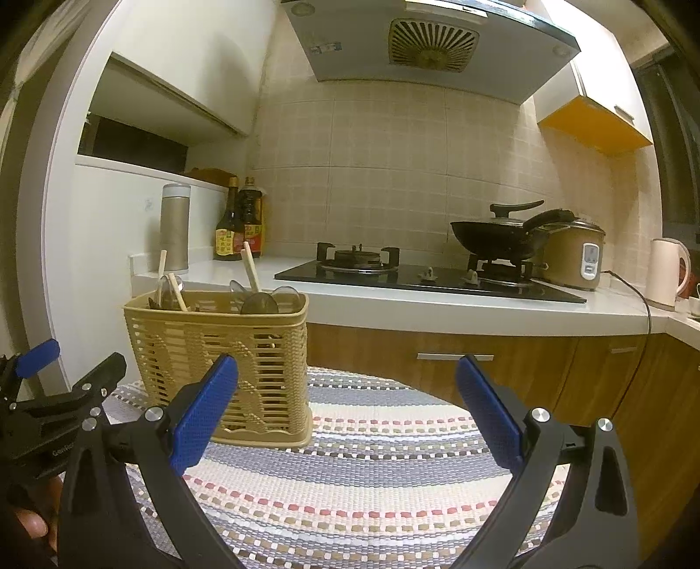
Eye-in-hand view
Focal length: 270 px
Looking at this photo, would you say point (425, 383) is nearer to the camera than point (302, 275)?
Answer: yep
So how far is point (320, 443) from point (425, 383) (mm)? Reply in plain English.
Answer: Just about 268 mm.
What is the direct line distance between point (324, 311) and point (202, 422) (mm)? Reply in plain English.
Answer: I'd say 361 mm.
